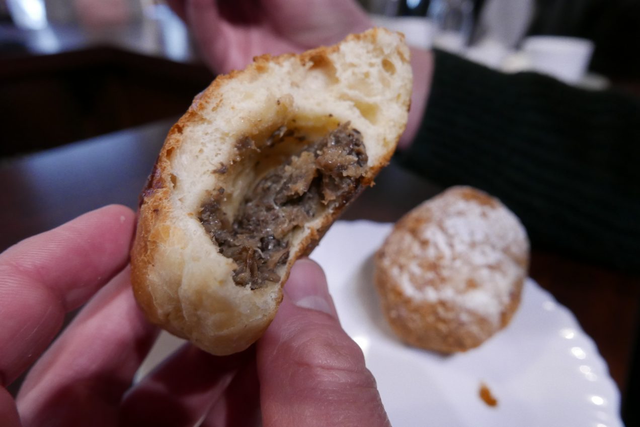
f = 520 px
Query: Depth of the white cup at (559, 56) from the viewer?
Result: roughly 23.7 inches
